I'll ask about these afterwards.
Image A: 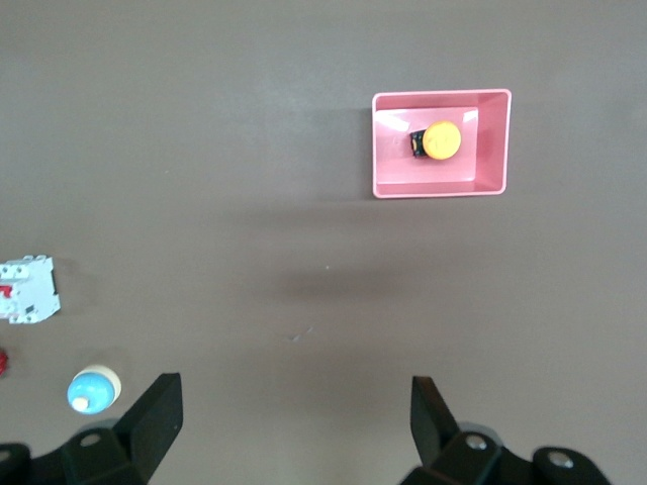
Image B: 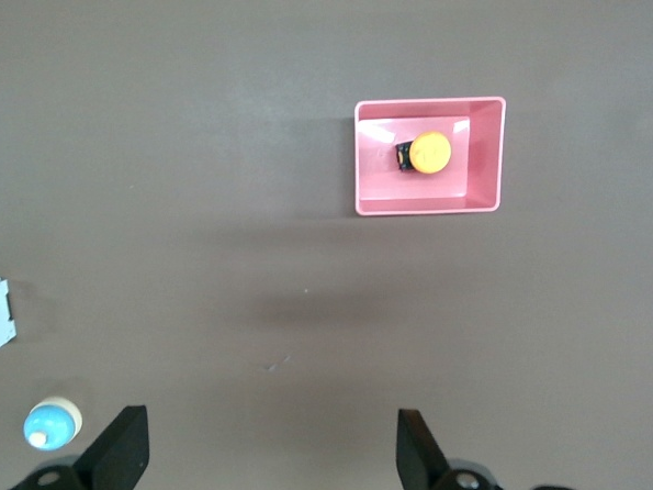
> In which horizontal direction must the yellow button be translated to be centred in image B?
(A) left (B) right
(A) left
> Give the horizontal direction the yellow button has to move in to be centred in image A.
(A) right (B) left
(B) left
